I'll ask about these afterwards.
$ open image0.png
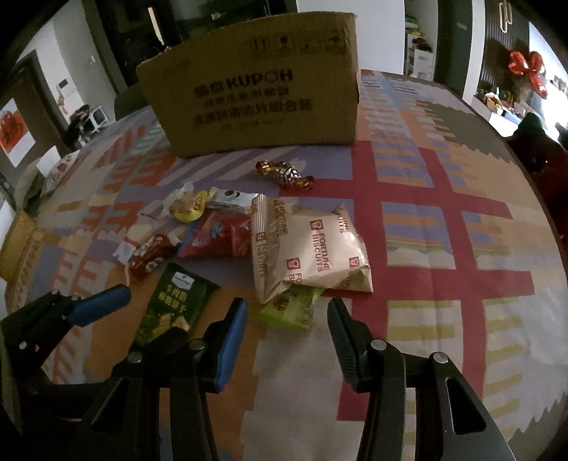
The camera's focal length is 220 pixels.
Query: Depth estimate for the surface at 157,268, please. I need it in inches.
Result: Roughly 6.8 in
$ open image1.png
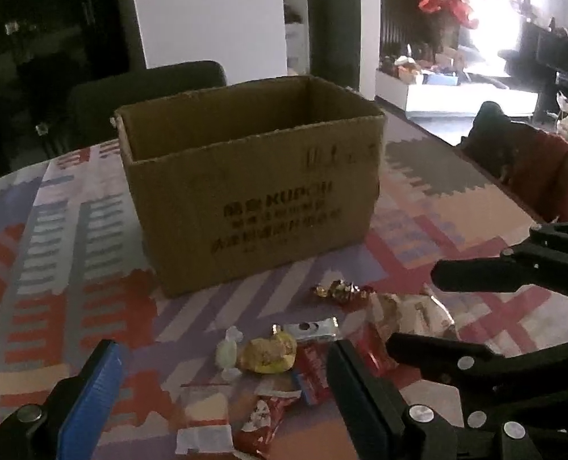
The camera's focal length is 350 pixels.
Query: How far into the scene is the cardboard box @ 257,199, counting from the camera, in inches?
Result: Roughly 11.4 in
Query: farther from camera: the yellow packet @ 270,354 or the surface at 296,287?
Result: The surface at 296,287
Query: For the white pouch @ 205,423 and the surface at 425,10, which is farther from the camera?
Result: The surface at 425,10
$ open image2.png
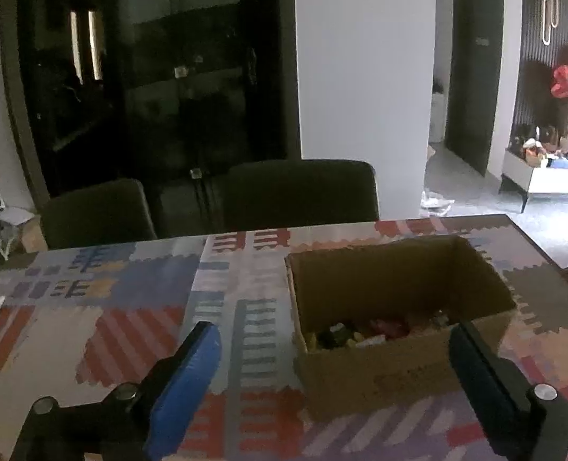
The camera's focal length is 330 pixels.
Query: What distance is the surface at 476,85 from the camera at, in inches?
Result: Roughly 100.8 in
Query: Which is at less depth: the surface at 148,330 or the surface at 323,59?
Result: The surface at 148,330
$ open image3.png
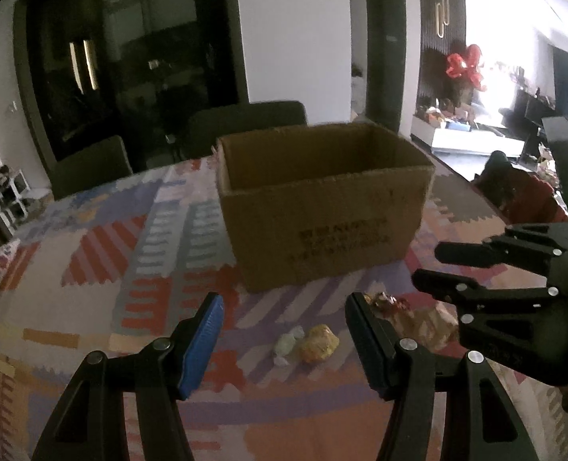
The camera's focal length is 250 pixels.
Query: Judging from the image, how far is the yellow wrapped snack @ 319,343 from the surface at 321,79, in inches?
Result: Roughly 54.0 in
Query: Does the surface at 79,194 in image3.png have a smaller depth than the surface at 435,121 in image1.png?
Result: Yep
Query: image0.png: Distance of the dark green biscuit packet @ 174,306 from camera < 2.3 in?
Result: Nope
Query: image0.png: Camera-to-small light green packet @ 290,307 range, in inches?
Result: Roughly 4.8 in
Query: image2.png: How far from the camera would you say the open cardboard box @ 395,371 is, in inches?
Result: Roughly 11.6 in
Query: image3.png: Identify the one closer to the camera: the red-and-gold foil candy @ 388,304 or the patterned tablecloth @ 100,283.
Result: The red-and-gold foil candy
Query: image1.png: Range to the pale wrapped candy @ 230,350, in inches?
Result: Roughly 10.7 in
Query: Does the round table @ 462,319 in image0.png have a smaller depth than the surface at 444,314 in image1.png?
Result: Yep
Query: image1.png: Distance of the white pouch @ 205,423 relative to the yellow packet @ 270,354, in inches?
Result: Roughly 3.0 in
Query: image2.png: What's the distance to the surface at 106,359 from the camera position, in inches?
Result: Roughly 17.8 in
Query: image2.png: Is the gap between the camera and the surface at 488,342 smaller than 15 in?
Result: Yep
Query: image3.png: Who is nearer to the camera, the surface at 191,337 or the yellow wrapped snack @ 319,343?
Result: The surface at 191,337
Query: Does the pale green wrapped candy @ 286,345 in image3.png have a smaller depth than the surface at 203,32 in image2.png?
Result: Yep
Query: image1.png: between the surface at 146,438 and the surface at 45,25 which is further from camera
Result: The surface at 45,25
